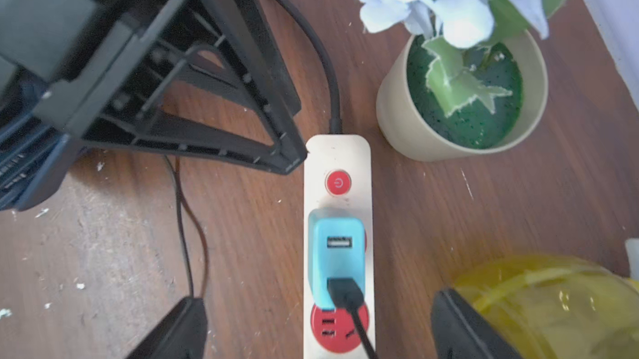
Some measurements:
Measured at the fingertips, my distance to the red button at [338, 182] is eleven centimetres.
The teal adapter at [334, 254] sits seventeen centimetres from the camera.
